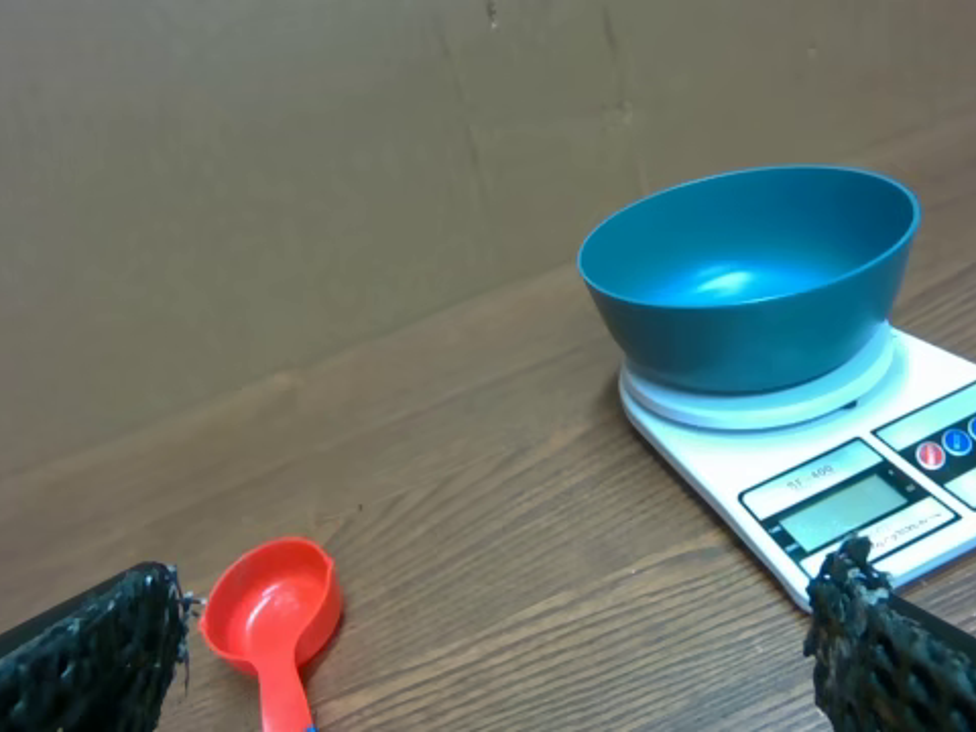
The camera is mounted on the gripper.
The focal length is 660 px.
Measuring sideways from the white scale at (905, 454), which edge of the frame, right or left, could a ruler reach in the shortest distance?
Right

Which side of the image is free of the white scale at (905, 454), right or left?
Left

